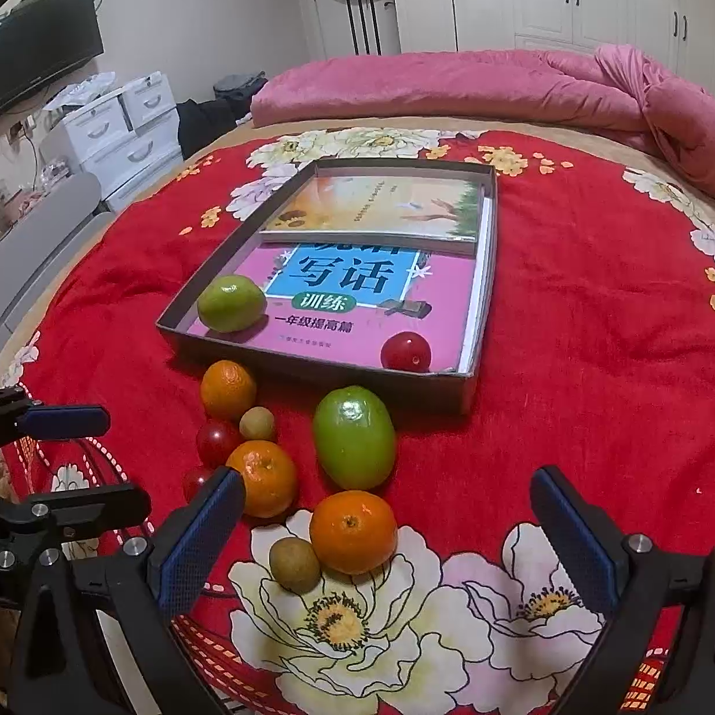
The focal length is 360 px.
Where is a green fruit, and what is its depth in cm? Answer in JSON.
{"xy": [353, 428], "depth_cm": 17.2}
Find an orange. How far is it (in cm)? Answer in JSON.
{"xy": [353, 525], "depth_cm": 14.1}
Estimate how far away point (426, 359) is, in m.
0.20
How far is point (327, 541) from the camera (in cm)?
14.1
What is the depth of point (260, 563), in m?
0.16
